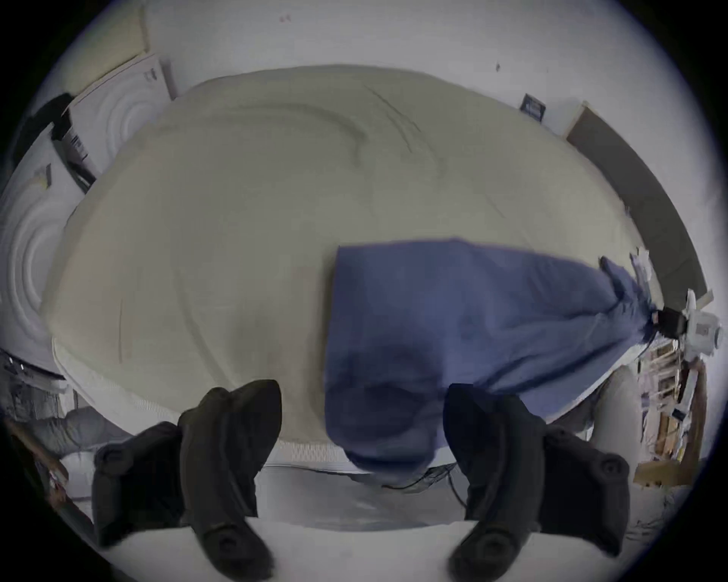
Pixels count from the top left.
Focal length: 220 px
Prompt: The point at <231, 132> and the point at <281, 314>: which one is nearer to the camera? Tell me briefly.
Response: Going with the point at <281, 314>.

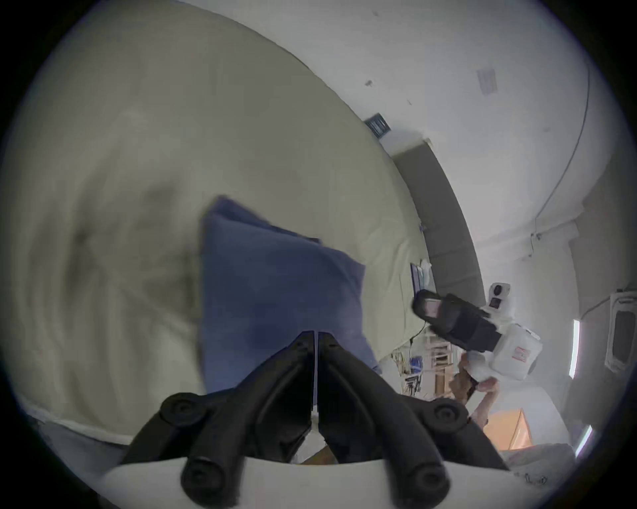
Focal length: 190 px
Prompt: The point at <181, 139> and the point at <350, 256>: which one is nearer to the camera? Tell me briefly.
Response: Going with the point at <181, 139>.

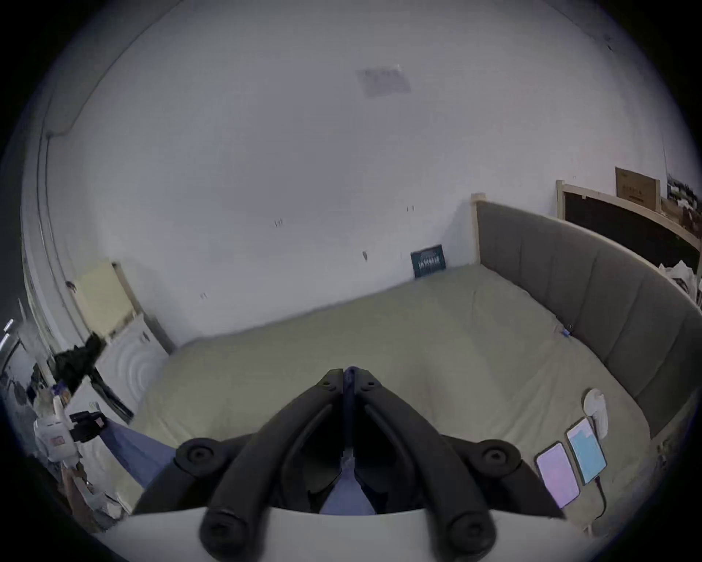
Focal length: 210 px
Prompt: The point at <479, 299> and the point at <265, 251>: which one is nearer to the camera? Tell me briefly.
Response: Going with the point at <479, 299>.

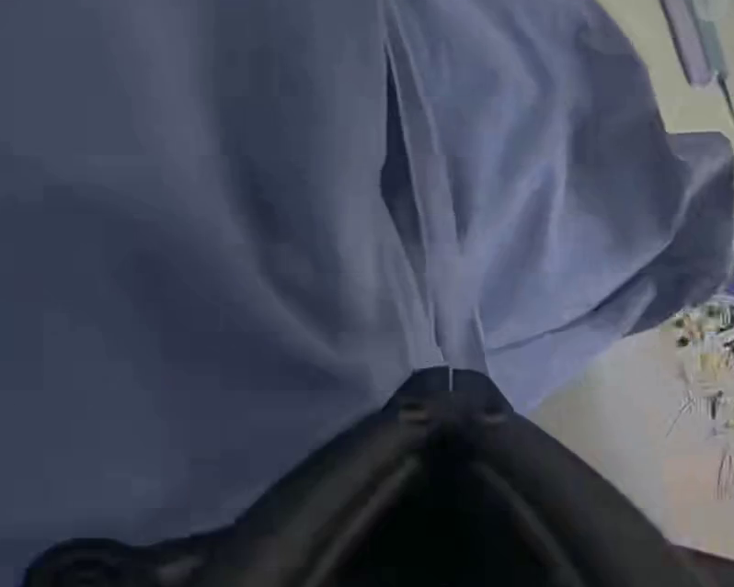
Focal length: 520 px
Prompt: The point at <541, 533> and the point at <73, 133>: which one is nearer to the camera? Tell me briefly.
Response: Going with the point at <541, 533>.

